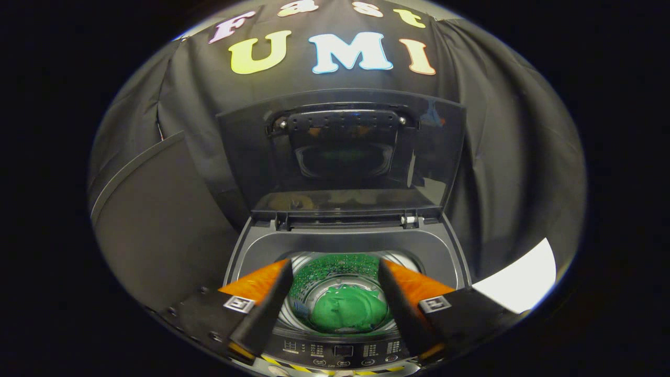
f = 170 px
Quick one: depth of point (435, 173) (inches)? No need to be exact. about 9 in
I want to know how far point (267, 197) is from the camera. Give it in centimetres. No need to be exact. about 28 cm
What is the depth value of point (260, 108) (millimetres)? about 178 mm
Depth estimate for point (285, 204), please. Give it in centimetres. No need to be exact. about 29 cm
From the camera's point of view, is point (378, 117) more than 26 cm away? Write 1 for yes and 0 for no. 0
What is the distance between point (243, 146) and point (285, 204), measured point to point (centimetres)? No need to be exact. about 14 cm
